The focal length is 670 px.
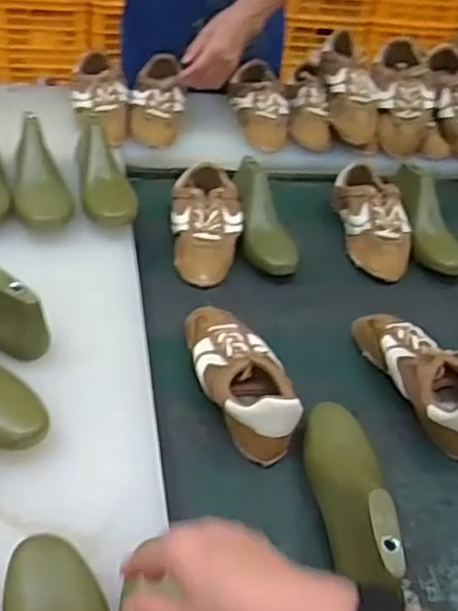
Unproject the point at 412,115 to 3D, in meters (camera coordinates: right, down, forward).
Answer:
(0.309, -0.319, 1.204)

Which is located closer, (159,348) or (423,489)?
(423,489)

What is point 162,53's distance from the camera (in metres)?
1.222

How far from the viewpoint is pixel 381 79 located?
1.250 m

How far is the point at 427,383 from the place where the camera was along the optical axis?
76.9 centimetres

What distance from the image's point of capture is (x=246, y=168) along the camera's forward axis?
107.0 centimetres

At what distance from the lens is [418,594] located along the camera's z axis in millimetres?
624

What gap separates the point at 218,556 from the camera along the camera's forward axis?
1.176 feet

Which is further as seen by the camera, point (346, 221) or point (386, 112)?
point (386, 112)

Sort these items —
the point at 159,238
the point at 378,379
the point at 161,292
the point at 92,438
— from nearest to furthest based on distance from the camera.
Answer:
the point at 92,438, the point at 378,379, the point at 161,292, the point at 159,238

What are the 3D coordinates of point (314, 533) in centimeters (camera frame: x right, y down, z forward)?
(8.4, 22.5, 65.0)

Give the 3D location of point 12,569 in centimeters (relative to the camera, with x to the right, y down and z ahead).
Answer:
(-16.9, 20.6, 49.3)

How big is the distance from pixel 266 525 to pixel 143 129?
716 mm

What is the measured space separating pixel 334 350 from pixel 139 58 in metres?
0.700

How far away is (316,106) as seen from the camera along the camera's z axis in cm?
119.9

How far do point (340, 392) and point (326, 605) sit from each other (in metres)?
0.502

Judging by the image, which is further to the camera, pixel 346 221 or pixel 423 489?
pixel 346 221

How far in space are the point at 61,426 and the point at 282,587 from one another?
0.377m

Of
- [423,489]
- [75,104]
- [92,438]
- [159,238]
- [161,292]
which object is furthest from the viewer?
[75,104]

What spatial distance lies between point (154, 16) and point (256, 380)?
2.469 ft

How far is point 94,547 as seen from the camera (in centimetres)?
54.7

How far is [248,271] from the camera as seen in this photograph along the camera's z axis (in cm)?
96.7

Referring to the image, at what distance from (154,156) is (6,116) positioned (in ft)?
0.850
